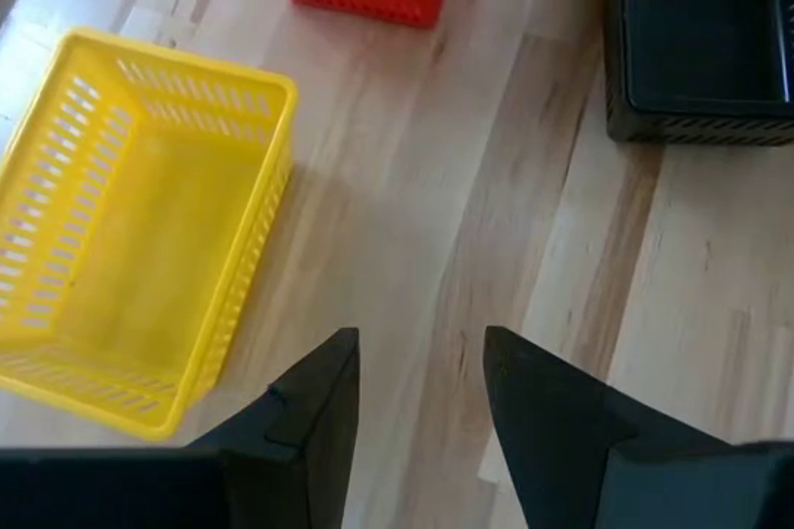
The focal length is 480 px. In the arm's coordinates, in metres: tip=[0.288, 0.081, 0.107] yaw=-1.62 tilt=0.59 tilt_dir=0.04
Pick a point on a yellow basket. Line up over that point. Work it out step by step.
Yellow basket: pixel (84, 309)
Spot straight below the gripper: (422, 369)
Offset right in the image ≈ -0.176 m
Offset up in the image ≈ 0.030 m
Image right, in the arm's axes = (cos(yaw), sin(yaw)) = (cos(-1.62), sin(-1.62)) = (-0.049, -0.999)
Image up, in the arm's axes = (-sin(yaw), cos(yaw)) = (0.999, -0.049)
Move = offset right × image right + offset up × image up = -0.176 × (-0.049, -0.999) + 0.030 × (0.999, -0.049) = (0.039, 0.174) m
Target = tip + move = (0.288, 0.081) + (0.039, 0.174) = (0.327, 0.255) m
Distance to move = √(0.039² + 0.174²) = 0.178 m
Lined up to begin with (within 0.02 m)? 0.178 ≥ 0.02, so no
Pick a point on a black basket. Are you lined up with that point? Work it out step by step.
Black basket: pixel (728, 68)
Spot straight below the gripper: (422, 369)
Offset right in the image ≈ 0.168 m
Offset up in the image ≈ 0.160 m
Image right, in the arm's axes = (cos(yaw), sin(yaw)) = (cos(-1.62), sin(-1.62)) = (-0.049, -0.999)
Image up, in the arm's axes = (-sin(yaw), cos(yaw)) = (0.999, -0.049)
Move = offset right × image right + offset up × image up = 0.168 × (-0.049, -0.999) + 0.160 × (0.999, -0.049) = (0.152, -0.176) m
Target = tip + move = (0.288, 0.081) + (0.152, -0.176) = (0.440, -0.095) m
Distance to move = √(0.152² + (-0.176)²) = 0.233 m
Lined up (within 0.02 m)? 0.233 ≥ 0.02, so no
